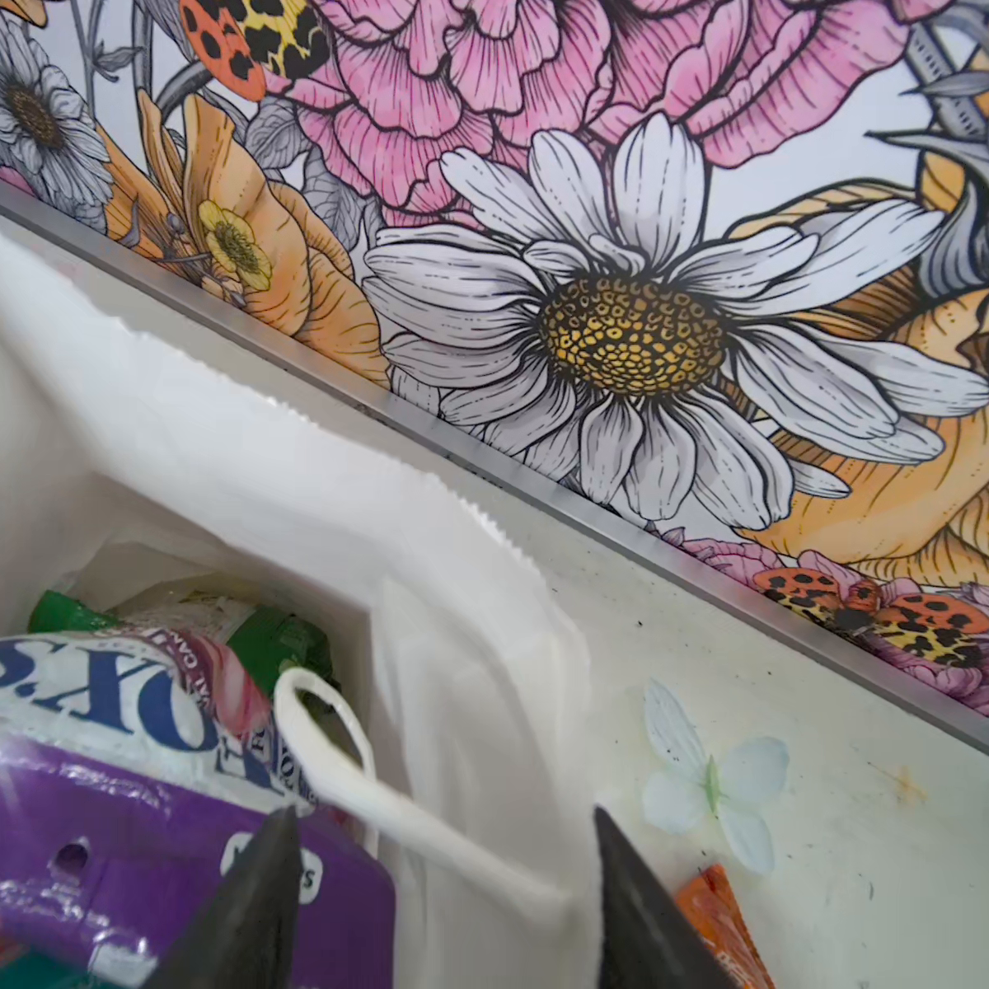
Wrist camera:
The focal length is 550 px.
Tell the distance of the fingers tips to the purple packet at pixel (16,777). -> The fingertips are 8.1cm from the purple packet at pixel (16,777).
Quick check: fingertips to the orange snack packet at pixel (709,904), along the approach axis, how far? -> That'd be 12.7cm.
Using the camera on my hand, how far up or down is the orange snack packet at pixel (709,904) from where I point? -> Shift 23.4cm down to line up.
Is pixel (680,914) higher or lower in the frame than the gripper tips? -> Pixel (680,914) is lower in the frame.
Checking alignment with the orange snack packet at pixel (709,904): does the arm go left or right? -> Right, that's it.
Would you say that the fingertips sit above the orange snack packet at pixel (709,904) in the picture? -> Yes.
